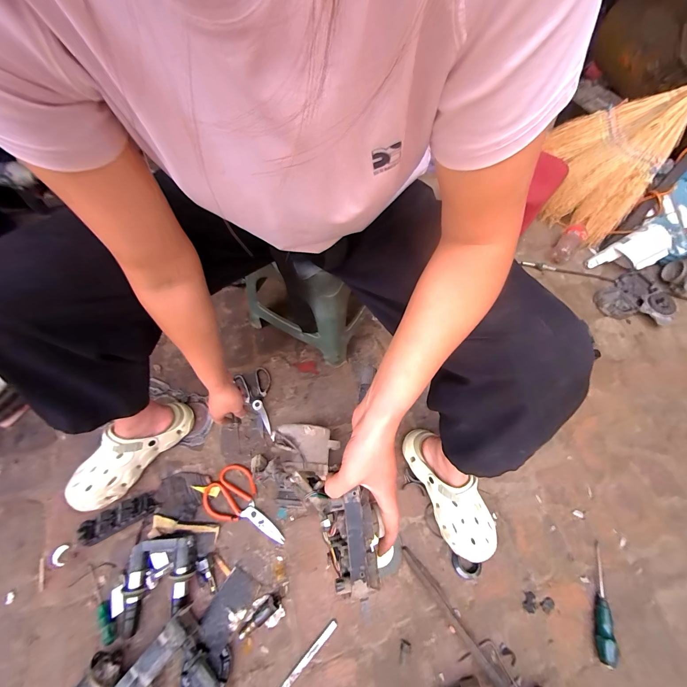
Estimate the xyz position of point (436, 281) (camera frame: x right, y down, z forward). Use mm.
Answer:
(96, -63, 312)

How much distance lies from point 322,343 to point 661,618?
87.3 cm

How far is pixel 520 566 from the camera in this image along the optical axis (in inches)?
24.88

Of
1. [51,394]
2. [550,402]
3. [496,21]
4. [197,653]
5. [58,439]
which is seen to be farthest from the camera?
[58,439]

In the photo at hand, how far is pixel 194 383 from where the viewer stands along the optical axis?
2.634 feet

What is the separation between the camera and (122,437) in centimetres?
63.3

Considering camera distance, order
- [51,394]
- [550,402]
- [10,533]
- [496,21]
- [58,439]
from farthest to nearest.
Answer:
[58,439]
[10,533]
[51,394]
[550,402]
[496,21]

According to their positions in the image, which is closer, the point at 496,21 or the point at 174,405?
the point at 496,21

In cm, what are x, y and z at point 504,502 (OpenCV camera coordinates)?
(36.6, 36.0, 68.9)

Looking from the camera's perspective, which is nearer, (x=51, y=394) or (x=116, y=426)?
(x=51, y=394)

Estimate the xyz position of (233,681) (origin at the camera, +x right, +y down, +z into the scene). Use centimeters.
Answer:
(-19.4, 59.5, 53.5)

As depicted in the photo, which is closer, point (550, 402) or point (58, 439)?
point (550, 402)

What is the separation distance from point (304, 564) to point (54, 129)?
736 mm

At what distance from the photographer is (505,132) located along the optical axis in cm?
20.2

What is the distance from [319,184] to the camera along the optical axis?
245 millimetres

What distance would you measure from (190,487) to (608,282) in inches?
53.28

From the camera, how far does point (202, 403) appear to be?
2.542ft

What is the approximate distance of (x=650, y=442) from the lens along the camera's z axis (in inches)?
29.64

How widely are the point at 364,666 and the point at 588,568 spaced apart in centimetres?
49.2

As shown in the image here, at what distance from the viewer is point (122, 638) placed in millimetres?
546

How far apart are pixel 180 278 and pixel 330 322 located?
1.181 feet

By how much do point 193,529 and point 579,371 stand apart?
73.0 cm

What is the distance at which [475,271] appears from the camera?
301mm
